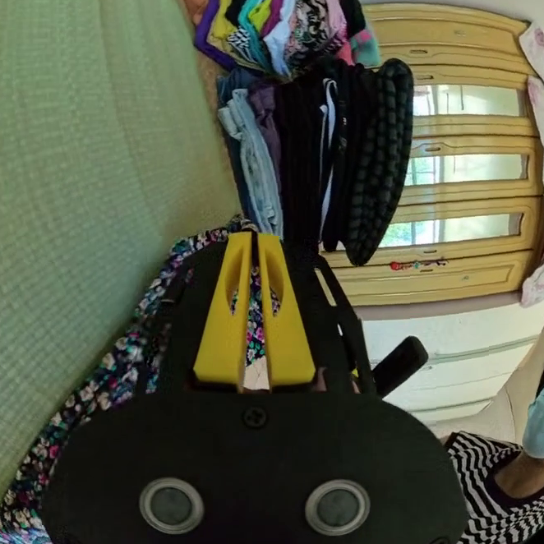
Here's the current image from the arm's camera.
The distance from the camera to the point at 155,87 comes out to 18.7 cm.
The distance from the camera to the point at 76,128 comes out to 11.6 cm.
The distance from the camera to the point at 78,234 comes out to 13.5 cm.
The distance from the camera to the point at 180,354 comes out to 6.8 cm.
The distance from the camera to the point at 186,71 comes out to 23.0 cm.
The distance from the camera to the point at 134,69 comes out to 15.3 cm.
